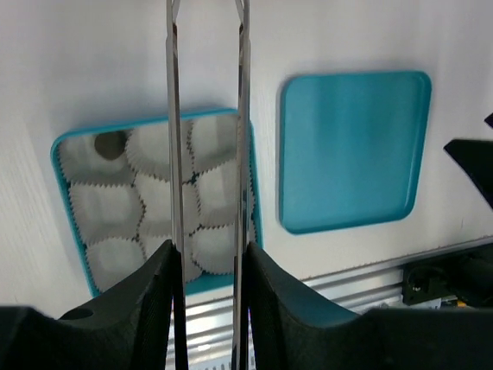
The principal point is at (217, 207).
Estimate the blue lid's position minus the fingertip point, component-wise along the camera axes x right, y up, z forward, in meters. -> (0.169, 0.088, 0.259)
